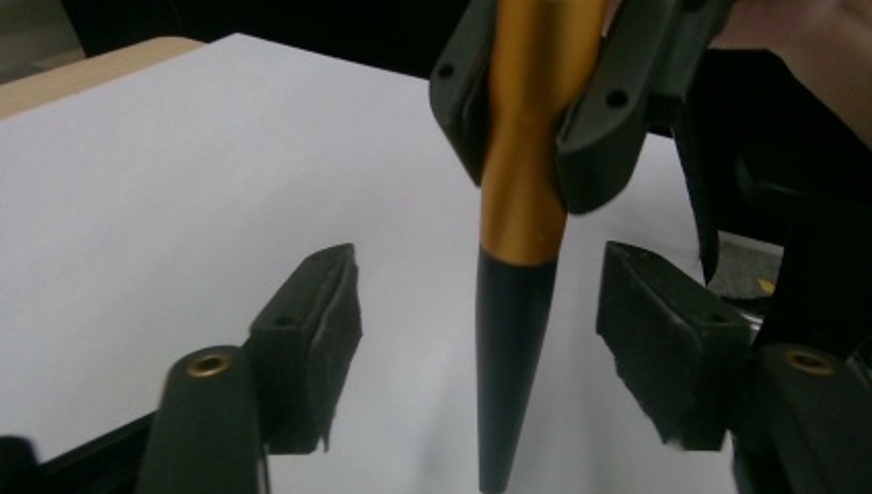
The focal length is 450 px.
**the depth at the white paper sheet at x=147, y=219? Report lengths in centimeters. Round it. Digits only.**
26

